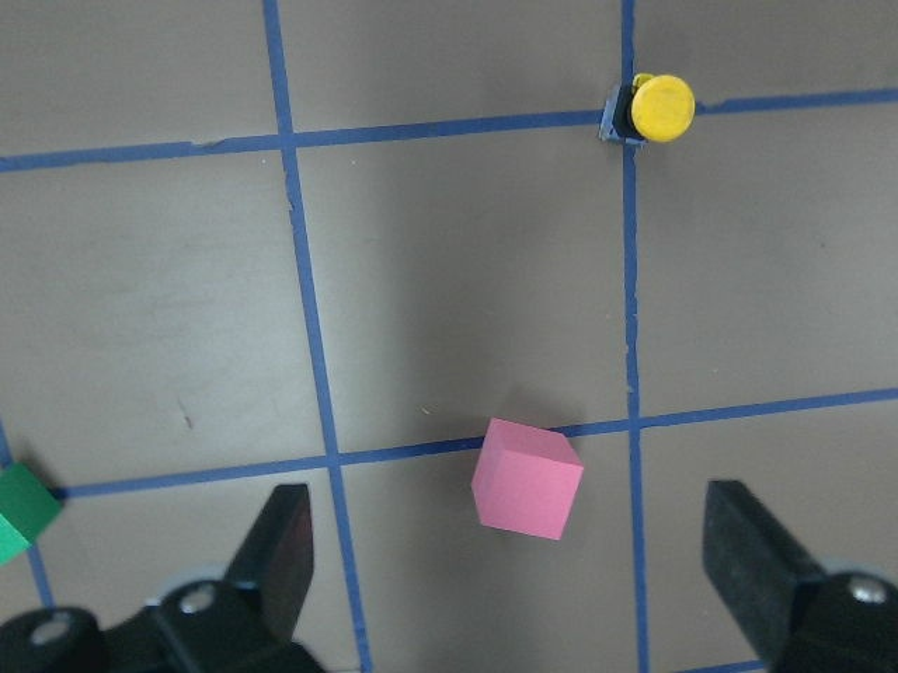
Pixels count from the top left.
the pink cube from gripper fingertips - 30 centimetres
